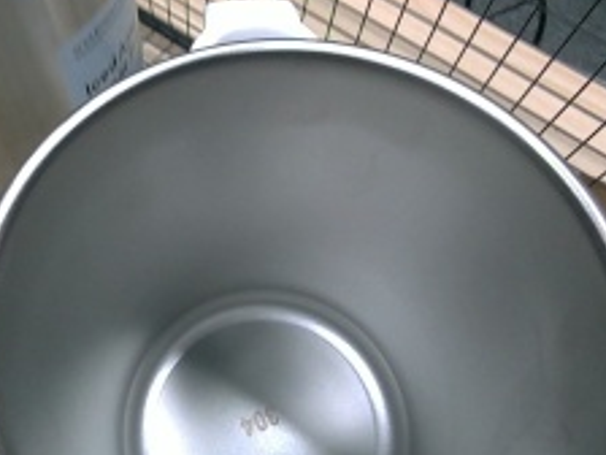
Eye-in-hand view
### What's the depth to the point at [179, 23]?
approximately 30.4 centimeters

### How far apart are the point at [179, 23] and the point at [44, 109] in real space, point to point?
approximately 19.3 centimeters

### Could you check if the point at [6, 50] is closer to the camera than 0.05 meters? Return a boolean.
false

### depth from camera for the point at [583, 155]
approximately 30.9 centimeters

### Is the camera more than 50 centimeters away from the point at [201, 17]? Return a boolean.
false

